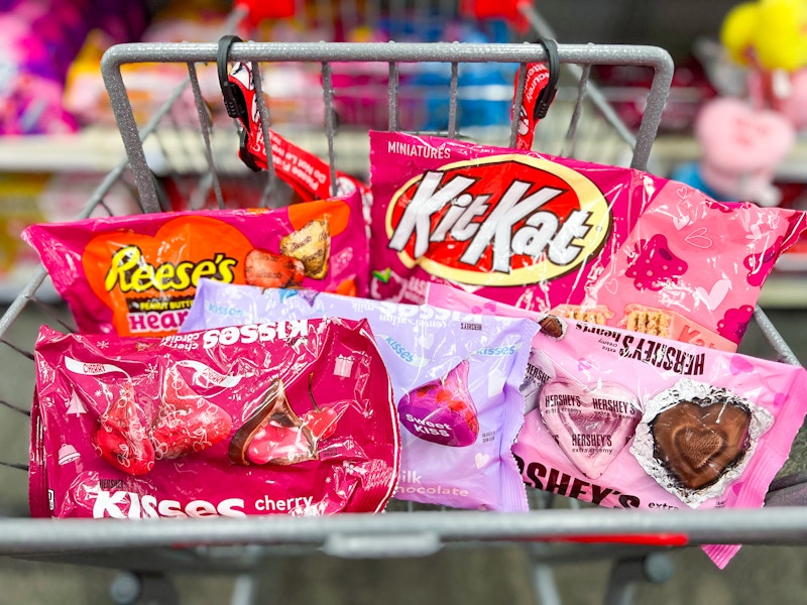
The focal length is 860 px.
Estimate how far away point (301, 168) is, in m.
0.623
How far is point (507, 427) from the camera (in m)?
0.574
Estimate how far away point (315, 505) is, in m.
0.534
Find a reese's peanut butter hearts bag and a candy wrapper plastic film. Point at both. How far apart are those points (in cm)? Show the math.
Reese's peanut butter hearts bag: at (192, 252), depth ≈ 60.6 cm
Candy wrapper plastic film: at (215, 425), depth ≈ 53.1 cm
Offset in the image plane ≈ 11.6 cm
Depth offset = 60.6 − 53.1 = 7.5 cm
Total distance = √(offset in the image plane² + depth offset²) = √(11.6² + 7.5²) = 13.8 cm
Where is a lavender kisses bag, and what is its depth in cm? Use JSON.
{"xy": [427, 385], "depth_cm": 57.6}
